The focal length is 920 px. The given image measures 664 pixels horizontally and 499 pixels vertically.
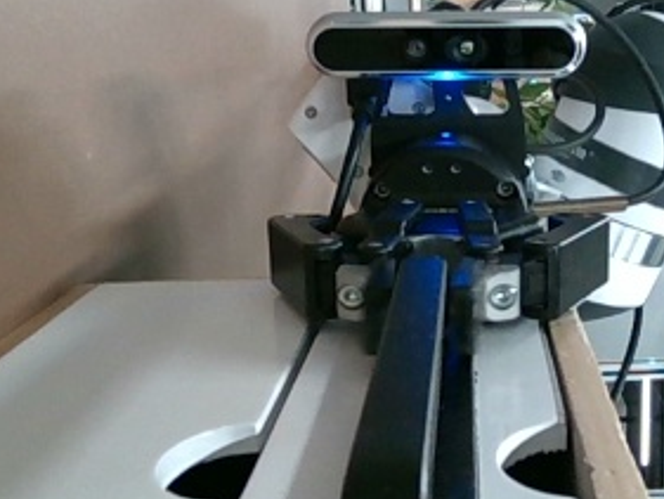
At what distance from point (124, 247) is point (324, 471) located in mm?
279

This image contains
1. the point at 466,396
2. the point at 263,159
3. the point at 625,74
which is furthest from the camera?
the point at 263,159

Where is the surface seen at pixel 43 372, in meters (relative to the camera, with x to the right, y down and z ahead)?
(-0.091, 0.039, 0.308)

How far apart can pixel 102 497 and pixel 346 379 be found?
77 millimetres

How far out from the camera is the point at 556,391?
0.827 feet

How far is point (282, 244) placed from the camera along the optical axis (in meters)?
0.326

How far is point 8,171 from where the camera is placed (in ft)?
1.201

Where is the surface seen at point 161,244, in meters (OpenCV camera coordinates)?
(-0.094, -0.003, 0.535)

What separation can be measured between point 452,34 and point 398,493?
21.8 cm

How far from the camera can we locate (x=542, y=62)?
32.1 cm

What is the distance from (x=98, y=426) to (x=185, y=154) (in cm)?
33.9

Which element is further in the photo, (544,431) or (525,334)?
(525,334)

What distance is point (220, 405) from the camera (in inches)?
10.56

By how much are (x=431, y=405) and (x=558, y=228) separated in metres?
0.166

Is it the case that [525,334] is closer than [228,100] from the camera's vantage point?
Yes

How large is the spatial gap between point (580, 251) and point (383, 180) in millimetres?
74

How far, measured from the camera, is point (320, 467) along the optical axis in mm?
226

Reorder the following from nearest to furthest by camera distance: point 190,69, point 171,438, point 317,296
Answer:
point 171,438 → point 317,296 → point 190,69

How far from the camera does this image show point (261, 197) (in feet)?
2.565

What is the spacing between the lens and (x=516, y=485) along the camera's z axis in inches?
8.01

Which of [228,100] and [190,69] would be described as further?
[228,100]

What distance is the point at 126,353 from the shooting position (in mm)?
319

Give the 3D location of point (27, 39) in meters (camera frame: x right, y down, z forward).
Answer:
(-0.121, -0.085, 0.384)
